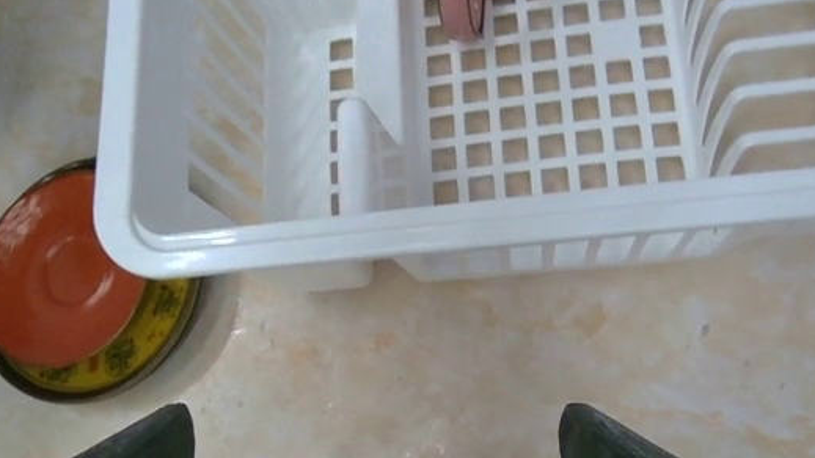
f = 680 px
Say whether the arm needs to shift left or right to align with the dish rack at column 710, row 96.
A: right B: left
A

How far does the hand need to go straight ahead to be even with the dish rack at column 710, row 96?
A: 0.111 metres B: 0.227 metres
B

